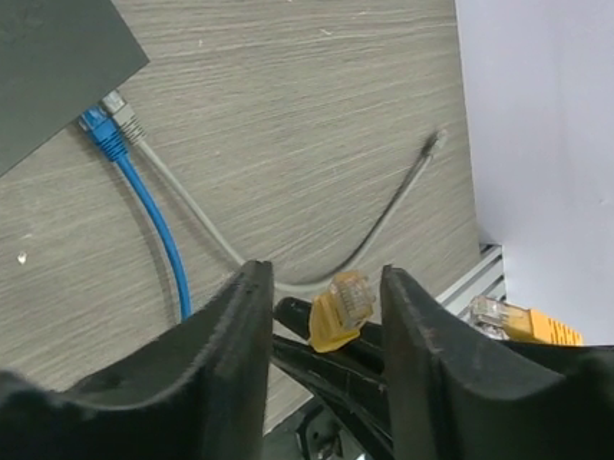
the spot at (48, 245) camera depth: 0.307 metres.
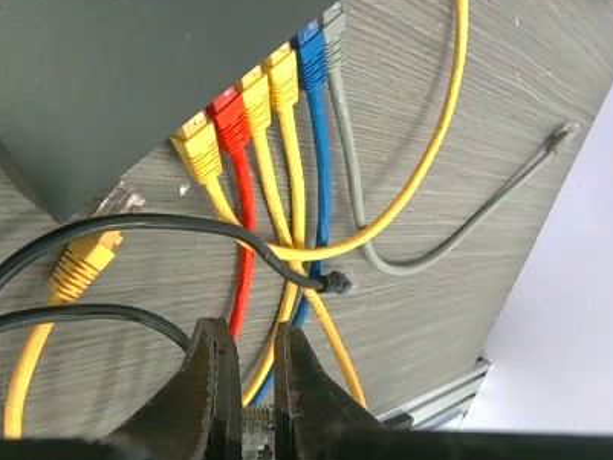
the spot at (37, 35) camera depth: 0.139 metres.
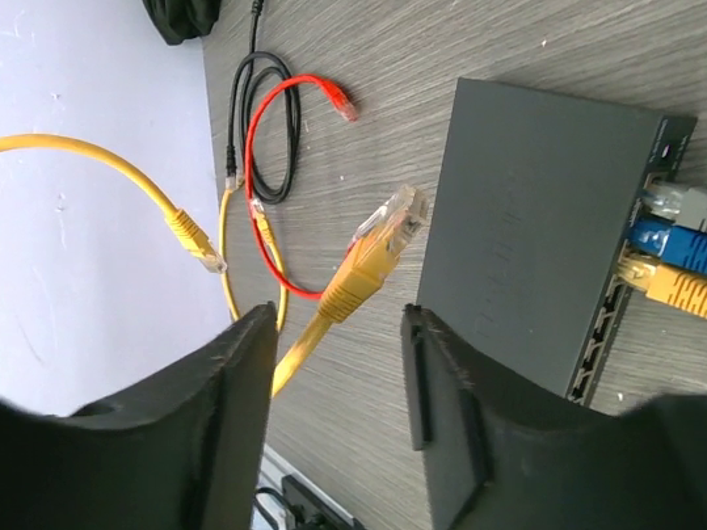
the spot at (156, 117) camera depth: 0.652 metres.
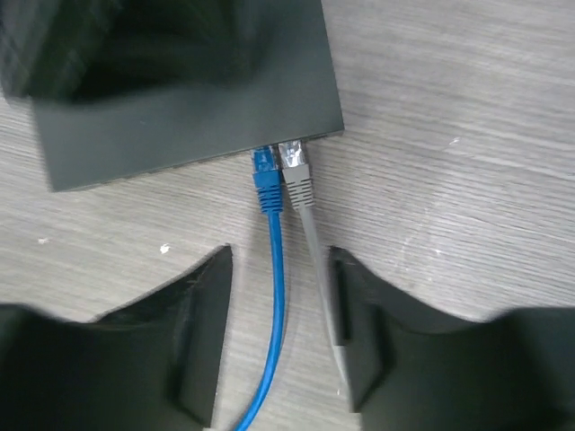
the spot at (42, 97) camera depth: 0.090 metres.
